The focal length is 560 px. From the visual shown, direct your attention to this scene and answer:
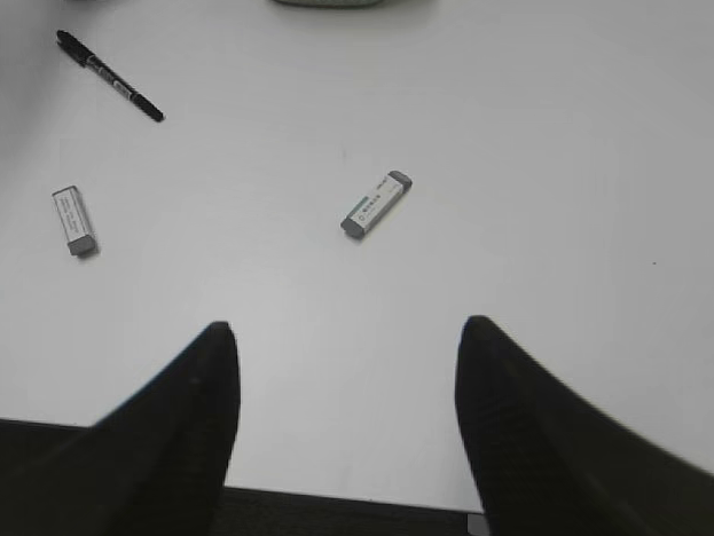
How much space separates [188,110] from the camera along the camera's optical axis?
17.38 inches

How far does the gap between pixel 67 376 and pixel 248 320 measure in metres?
0.114

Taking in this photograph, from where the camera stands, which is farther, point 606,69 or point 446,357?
point 606,69

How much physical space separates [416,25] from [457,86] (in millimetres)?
75

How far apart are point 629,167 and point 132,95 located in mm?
379

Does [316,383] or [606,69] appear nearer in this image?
[316,383]

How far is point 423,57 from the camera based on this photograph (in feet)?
1.489

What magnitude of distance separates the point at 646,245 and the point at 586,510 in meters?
0.352

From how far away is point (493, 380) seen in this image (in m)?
0.097

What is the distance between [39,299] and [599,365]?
35.8 centimetres

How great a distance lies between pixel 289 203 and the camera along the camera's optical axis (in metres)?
0.399

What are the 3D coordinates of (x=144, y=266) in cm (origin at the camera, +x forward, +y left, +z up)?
(38.3, 14.4, 0.1)

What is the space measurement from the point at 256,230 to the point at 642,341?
256 millimetres

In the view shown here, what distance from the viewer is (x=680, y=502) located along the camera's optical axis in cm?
6.1

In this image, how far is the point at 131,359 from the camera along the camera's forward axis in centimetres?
35.5

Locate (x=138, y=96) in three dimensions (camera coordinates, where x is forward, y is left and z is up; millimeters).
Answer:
(441, 173, 135)

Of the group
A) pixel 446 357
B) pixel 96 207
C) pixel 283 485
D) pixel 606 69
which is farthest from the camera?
pixel 606 69

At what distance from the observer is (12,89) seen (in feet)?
1.508

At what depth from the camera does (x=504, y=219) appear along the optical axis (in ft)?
1.264

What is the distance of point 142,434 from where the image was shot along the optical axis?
0.079 m

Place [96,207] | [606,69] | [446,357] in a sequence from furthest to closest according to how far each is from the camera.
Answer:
[606,69] > [96,207] > [446,357]

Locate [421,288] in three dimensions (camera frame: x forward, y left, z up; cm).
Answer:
(36.6, -4.2, -1.3)

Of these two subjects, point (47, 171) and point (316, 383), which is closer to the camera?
point (316, 383)
